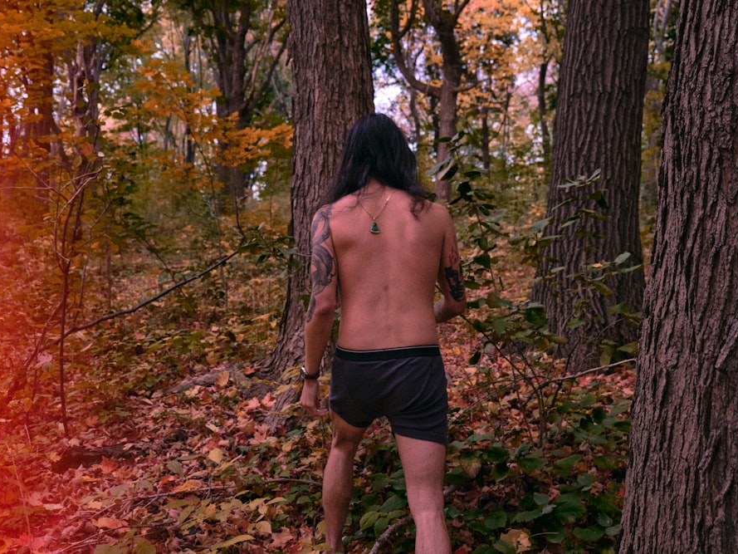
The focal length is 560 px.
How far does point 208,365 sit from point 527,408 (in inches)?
131

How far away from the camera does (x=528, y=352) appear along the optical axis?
4.51m

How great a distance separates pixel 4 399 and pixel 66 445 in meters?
0.57

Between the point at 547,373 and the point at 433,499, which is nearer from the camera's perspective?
the point at 433,499

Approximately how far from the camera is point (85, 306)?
751 cm

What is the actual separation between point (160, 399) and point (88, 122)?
2.71 m

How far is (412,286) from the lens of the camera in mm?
2372

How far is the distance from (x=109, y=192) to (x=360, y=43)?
10.3ft

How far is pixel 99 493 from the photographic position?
2907 millimetres

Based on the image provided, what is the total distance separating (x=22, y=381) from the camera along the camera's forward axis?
170 inches

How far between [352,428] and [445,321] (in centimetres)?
66

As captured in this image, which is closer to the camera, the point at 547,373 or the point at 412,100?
the point at 547,373

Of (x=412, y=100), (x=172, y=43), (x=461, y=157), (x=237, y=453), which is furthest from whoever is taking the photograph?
(x=172, y=43)

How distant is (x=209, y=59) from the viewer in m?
14.0

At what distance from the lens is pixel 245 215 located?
8.84 metres

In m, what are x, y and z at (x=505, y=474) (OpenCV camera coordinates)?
(0.65, 0.94, 2.66)

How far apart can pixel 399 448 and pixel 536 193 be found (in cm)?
1050

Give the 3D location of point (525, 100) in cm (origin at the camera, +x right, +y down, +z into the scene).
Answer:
(819, -922, 2914)

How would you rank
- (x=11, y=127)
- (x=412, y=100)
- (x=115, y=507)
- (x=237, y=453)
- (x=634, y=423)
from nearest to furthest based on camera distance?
(x=634, y=423), (x=115, y=507), (x=237, y=453), (x=11, y=127), (x=412, y=100)

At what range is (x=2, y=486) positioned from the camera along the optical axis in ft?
11.1

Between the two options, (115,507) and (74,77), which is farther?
(74,77)

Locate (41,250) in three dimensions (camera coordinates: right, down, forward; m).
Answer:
(-4.70, -0.38, 8.15)

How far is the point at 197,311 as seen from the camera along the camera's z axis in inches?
285
